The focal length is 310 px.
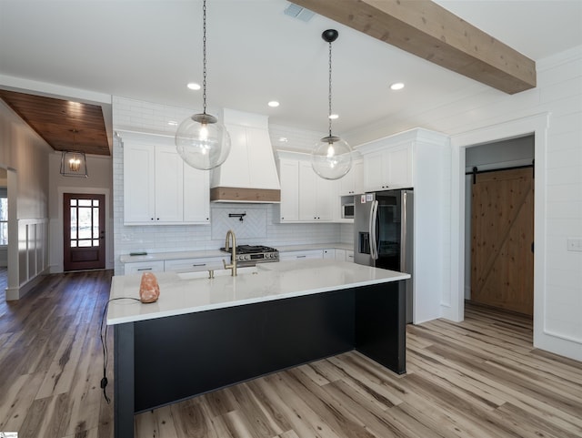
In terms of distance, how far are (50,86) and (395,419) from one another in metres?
4.89

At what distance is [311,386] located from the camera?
8.19 ft

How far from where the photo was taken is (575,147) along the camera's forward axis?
2975 mm

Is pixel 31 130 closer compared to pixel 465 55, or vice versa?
pixel 465 55

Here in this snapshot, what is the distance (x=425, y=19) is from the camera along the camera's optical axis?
7.32 feet

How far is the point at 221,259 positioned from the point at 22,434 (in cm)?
252

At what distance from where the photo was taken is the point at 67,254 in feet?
26.5

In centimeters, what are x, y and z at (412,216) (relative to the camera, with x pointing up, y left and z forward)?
(4, -156, 398)

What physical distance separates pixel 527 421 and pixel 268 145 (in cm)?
421

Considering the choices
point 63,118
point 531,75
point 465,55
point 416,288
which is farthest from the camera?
point 63,118

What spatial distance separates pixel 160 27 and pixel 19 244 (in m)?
4.94

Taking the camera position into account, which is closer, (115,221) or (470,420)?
(470,420)

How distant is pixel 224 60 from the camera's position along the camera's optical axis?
123 inches

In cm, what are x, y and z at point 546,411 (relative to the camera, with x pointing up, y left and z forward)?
(-135, -180, 218)

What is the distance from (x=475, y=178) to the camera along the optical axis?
196 inches

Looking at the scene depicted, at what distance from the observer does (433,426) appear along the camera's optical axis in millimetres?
2021

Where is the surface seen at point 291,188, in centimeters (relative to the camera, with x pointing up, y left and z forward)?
(52, -1, 520)

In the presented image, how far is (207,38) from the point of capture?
109 inches

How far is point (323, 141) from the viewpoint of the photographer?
2.79 metres

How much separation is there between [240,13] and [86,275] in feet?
24.9

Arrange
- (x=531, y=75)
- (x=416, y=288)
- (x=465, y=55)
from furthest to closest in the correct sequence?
(x=416, y=288)
(x=531, y=75)
(x=465, y=55)

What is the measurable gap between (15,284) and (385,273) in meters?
6.12

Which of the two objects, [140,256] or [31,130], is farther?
[31,130]
